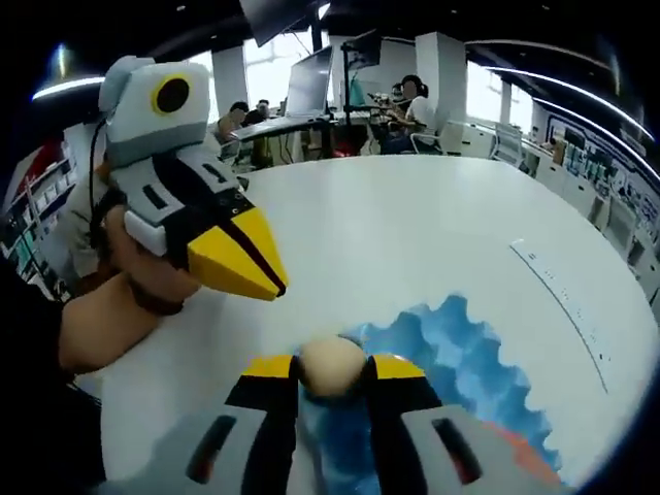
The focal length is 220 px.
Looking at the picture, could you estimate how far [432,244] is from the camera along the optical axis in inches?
10.12

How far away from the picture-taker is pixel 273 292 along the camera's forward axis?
0.10 meters

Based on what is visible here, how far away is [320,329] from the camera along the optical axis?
0.18m

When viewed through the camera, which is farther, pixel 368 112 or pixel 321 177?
pixel 368 112

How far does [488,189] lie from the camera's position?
413 millimetres

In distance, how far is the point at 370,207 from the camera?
0.34m

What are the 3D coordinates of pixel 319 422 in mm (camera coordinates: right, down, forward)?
(-8, 94, 96)

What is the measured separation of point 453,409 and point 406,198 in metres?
0.36

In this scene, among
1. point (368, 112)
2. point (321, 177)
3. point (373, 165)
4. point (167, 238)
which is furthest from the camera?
point (368, 112)

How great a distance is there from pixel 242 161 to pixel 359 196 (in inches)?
116.76

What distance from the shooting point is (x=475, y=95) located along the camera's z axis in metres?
2.98

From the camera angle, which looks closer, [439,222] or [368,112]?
[439,222]

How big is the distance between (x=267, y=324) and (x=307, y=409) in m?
0.10

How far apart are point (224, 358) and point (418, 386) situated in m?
0.15

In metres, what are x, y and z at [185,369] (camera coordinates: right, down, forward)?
(-0.132, 0.102, 0.141)

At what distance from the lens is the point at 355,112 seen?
171.4cm

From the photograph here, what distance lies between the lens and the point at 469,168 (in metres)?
0.54
